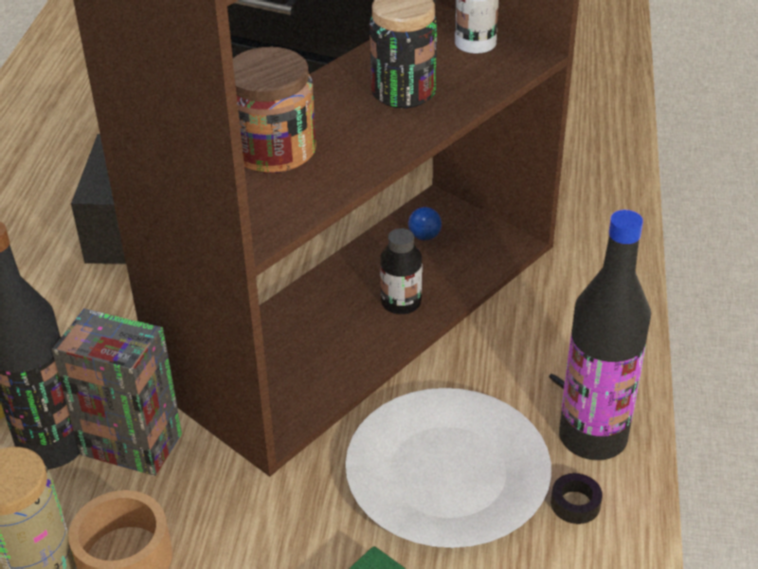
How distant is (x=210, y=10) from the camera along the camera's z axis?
930 mm

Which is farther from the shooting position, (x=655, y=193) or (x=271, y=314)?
(x=655, y=193)

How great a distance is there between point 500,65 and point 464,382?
0.363 meters

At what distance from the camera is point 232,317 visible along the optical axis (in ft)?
3.819

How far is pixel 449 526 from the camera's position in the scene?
4.032 feet

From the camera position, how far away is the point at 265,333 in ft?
4.736

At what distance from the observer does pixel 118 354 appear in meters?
1.203

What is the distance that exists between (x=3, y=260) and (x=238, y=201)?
10.14 inches

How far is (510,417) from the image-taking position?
1332mm

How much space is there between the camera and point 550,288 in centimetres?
151.2

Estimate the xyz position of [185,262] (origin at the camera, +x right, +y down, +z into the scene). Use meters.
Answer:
(-0.188, -0.022, 1.174)

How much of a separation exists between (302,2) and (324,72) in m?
0.245

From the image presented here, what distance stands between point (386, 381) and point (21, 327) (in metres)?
0.423

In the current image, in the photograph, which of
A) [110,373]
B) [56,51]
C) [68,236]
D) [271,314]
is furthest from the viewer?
[56,51]

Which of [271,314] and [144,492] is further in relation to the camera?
[271,314]

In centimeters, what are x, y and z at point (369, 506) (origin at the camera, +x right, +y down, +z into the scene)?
(-1.0, 22.8, 124.2)

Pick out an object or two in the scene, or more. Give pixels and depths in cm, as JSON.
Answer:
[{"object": "jar", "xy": [274, 109], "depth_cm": 116.1}]

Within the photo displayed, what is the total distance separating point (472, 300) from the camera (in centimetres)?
148.2
